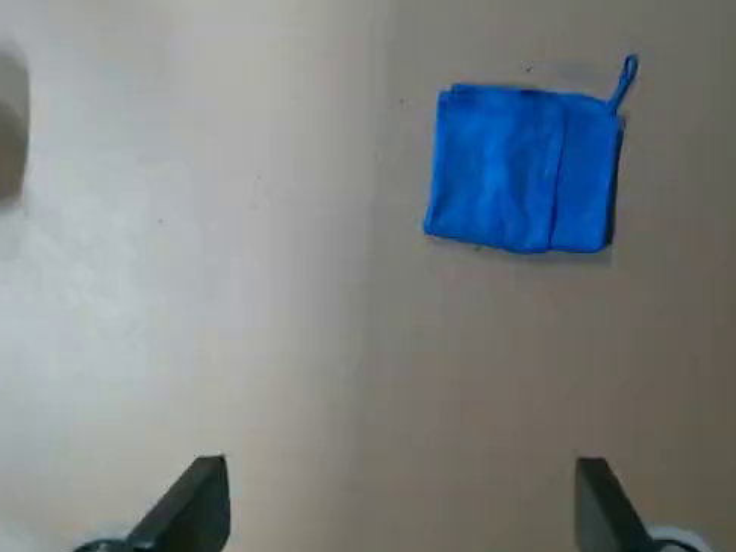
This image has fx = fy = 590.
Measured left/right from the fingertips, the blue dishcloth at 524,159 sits 0.089 metres right.
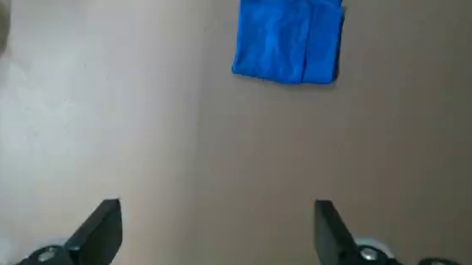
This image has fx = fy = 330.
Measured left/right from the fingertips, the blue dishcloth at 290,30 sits 0.095 metres right.
